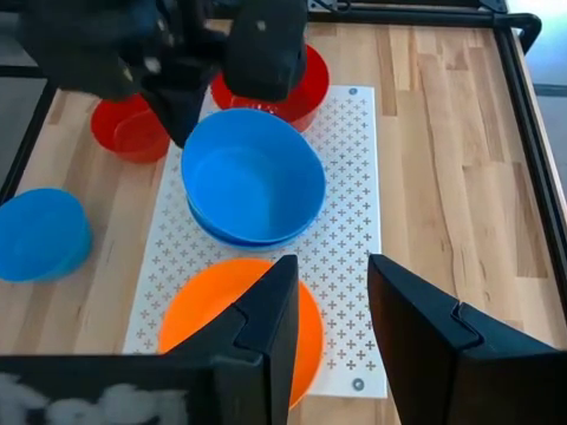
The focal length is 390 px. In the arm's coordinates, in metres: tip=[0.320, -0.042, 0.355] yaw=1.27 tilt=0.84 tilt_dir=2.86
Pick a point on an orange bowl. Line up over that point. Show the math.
Orange bowl: pixel (214, 289)
Where the gripper would land: (326, 363)
Error right in the image ≈ -0.088 m
Error up in the image ≈ 0.050 m
Image right, in the arm's axes = (cos(yaw), sin(yaw)) = (cos(1.27), sin(1.27)) = (0.296, 0.955)
Image up, in the arm's axes = (-sin(yaw), cos(yaw)) = (-0.955, 0.296)
Move = error right * image right + error up * image up = -0.088 * (0.296, 0.955) + 0.050 * (-0.955, 0.296) = (-0.074, -0.069) m
New position = tip + move = (0.320, -0.042) + (-0.074, -0.069) = (0.246, -0.111) m
Length of the move = sqrt((-0.074)^2 + (-0.069)^2) = 0.101 m
Lined up before moving (within 0.02 m)? 0.101 >= 0.02, so no
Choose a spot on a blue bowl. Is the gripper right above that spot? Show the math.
Blue bowl: pixel (253, 175)
Where the gripper would land: (326, 363)
Error right in the image ≈ -0.067 m
Error up in the image ≈ 0.167 m
Image right, in the arm's axes = (cos(yaw), sin(yaw)) = (cos(1.27), sin(1.27)) = (0.296, 0.955)
Image up, in the arm's axes = (-sin(yaw), cos(yaw)) = (-0.955, 0.296)
Move = error right * image right + error up * image up = -0.067 * (0.296, 0.955) + 0.167 * (-0.955, 0.296) = (-0.179, -0.015) m
New position = tip + move = (0.320, -0.042) + (-0.179, -0.015) = (0.141, -0.057) m
Length of the move = sqrt((-0.179)^2 + (-0.015)^2) = 0.180 m
Lined up (within 0.02 m)? 0.180 >= 0.02, so no
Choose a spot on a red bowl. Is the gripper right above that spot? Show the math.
Red bowl: pixel (295, 110)
Where the gripper would land: (326, 363)
Error right in the image ≈ -0.028 m
Error up in the image ≈ 0.241 m
Image right, in the arm's axes = (cos(yaw), sin(yaw)) = (cos(1.27), sin(1.27)) = (0.296, 0.955)
Image up, in the arm's axes = (-sin(yaw), cos(yaw)) = (-0.955, 0.296)
Move = error right * image right + error up * image up = -0.028 * (0.296, 0.955) + 0.241 * (-0.955, 0.296) = (-0.238, 0.045) m
New position = tip + move = (0.320, -0.042) + (-0.238, 0.045) = (0.082, 0.003) m
Length of the move = sqrt((-0.238)^2 + 0.045^2) = 0.242 m
Lined up (within 0.02 m)? 0.242 >= 0.02, so no
